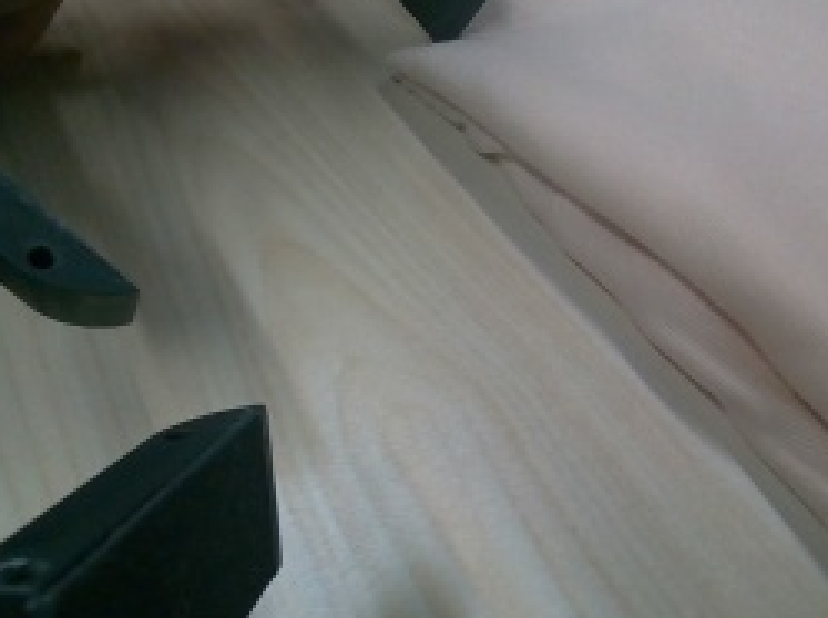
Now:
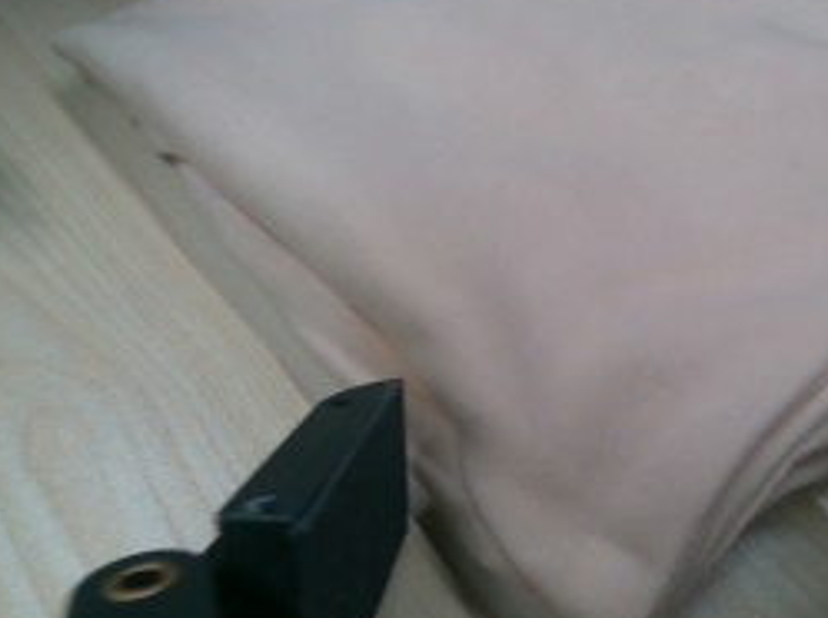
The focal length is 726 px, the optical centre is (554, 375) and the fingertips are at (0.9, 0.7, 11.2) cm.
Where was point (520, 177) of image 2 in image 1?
out of view
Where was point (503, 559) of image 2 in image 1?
out of view
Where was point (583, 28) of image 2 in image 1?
out of view
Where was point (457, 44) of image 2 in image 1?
[784, 31]
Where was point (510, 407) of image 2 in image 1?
out of view
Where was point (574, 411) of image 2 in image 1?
out of view
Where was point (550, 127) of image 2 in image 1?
out of view
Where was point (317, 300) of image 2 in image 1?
[675, 300]
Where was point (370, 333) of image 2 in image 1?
[736, 336]
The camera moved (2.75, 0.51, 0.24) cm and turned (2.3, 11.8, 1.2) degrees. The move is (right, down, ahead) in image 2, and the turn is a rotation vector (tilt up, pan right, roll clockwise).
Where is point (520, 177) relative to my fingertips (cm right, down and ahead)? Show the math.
Match in image 1: out of view, so can't triangulate
Depth by eye ≈ 10.3 cm
Right of the camera = (x - centre x) · depth / focal length = (520 - 554) · 10.3 / 726 = -0.5 cm
Down from the camera = (y - centre y) · depth / focal length = (177 - 375) · 10.3 / 726 = -2.8 cm
From the fingertips = (right, down, depth) - fingertips = (-0.5, -2.8, 10.3) - (0.9, 0.7, 11.2) = (-1.4, -3.5, -0.9) cm
If I closed now, would that point be between the fingertips? no
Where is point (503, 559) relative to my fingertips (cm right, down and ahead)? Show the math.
Match in image 1: out of view, so can't triangulate
Depth by eye ≈ 9.4 cm
Right of the camera = (x - centre x) · depth / focal length = (503 - 554) · 9.4 / 726 = -0.7 cm
Down from the camera = (y - centre y) · depth / focal length = (559 - 375) · 9.4 / 726 = 2.4 cm
From the fingertips = (right, down, depth) - fingertips = (-0.7, 2.4, 9.4) - (0.9, 0.7, 11.2) = (-1.6, 1.7, -1.8) cm
If I closed now, would that point be between the fingertips? maybe
